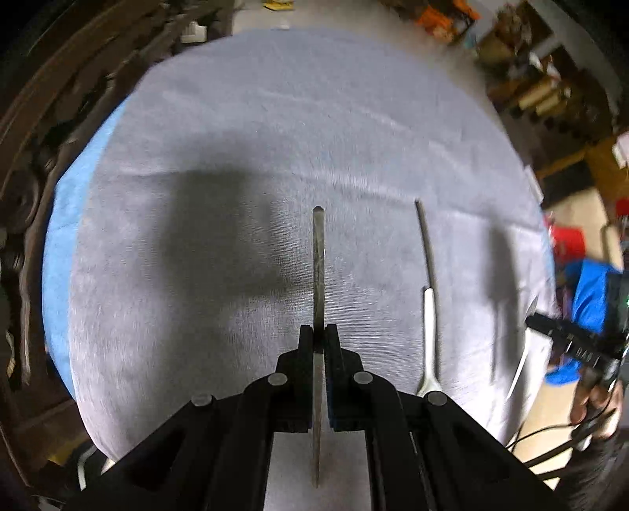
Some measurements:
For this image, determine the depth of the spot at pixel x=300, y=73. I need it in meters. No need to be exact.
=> Looks like 0.24 m.
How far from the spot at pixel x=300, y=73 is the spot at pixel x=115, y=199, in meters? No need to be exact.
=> About 0.27 m apart.
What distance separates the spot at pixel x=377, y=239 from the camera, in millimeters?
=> 227 mm from the camera.
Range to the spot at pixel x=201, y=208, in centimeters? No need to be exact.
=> 18 cm, roughly.
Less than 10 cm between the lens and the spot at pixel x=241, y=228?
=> No.
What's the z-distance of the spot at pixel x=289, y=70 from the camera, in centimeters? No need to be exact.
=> It's about 24 cm away.
